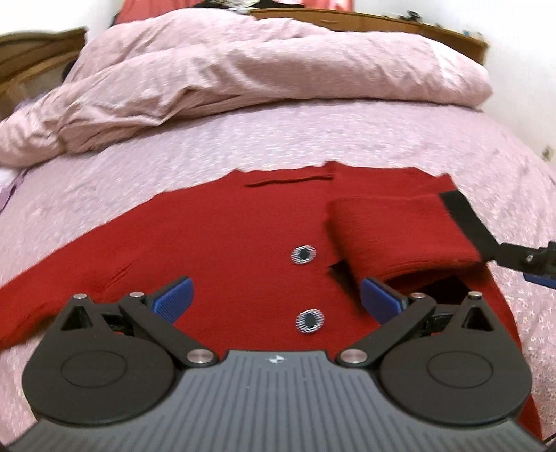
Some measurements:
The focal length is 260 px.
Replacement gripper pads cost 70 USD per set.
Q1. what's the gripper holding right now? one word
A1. Nothing

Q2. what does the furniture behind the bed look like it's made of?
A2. It looks like it's made of wood.

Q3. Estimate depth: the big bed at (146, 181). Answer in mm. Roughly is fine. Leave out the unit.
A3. 410

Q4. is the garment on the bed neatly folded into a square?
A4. No, it's spread out.

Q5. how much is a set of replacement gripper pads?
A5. 70 USD per set

